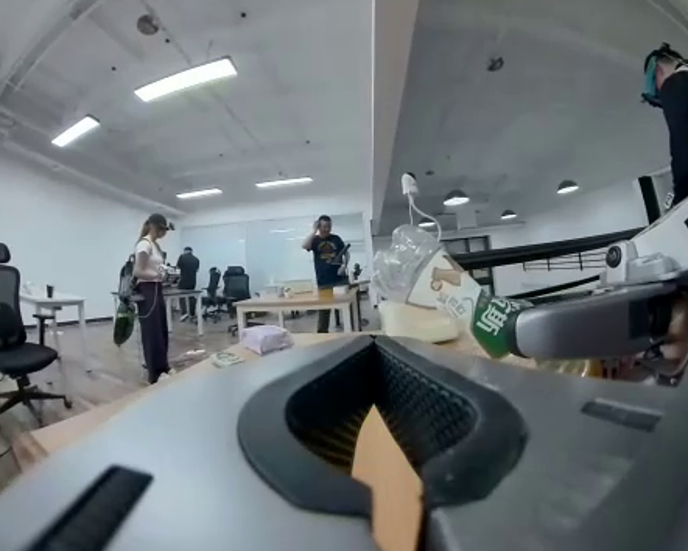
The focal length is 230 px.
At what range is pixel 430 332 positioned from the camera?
619 millimetres

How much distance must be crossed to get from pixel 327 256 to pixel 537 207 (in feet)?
19.74

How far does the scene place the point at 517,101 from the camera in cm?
248.1

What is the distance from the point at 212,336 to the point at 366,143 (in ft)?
15.32

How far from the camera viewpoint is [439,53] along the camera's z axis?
1.88 meters

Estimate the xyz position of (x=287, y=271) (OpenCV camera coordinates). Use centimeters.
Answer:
(-133.2, -7.1, 553.2)

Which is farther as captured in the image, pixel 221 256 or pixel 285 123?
pixel 221 256

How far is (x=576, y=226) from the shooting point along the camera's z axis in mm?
4098

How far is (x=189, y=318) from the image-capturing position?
488.8 centimetres

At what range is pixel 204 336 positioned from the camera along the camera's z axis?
3.60 meters

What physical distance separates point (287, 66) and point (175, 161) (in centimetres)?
389.3

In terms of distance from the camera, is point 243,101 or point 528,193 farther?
point 528,193

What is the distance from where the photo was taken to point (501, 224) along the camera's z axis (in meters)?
5.66

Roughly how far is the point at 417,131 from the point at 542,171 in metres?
3.98

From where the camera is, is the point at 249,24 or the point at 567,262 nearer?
the point at 249,24

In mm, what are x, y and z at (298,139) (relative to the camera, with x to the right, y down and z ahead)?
(-997, -2711, 4209)

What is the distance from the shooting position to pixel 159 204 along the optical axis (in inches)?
194.17

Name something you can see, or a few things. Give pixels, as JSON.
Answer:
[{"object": "bottle", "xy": [425, 280]}]
